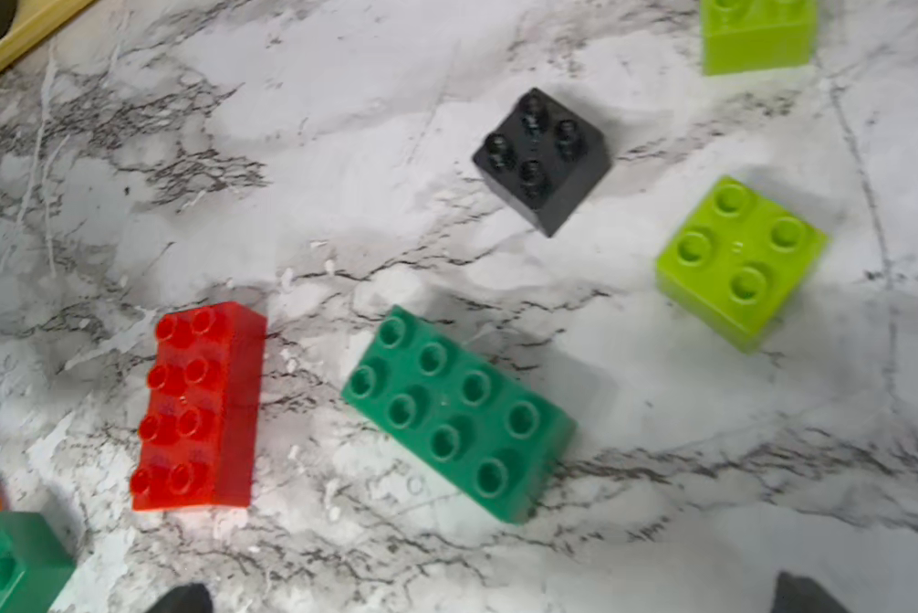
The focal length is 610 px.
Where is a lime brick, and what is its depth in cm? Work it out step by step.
Pixel: (743, 250)
Edges: (698, 315), (775, 203)
Span in pixels = √((775 − 698)² + (315 − 203)²) = 136 px
Actual span ≈ 3.5 cm
Depth = focal length × actual span ÷ span in pixels = 610 × 3.5 ÷ 136 = 15.7 cm
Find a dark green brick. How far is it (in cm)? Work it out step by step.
Pixel: (482, 428)
Edges: (363, 356), (549, 476)
Span in pixels = √((549 − 363)² + (476 − 356)²) = 221 px
Actual span ≈ 6.6 cm
Depth = focal length × actual span ÷ span in pixels = 610 × 6.6 ÷ 221 = 18.2 cm
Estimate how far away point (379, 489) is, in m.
0.196
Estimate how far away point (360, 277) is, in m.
0.227
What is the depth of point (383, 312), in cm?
21.8
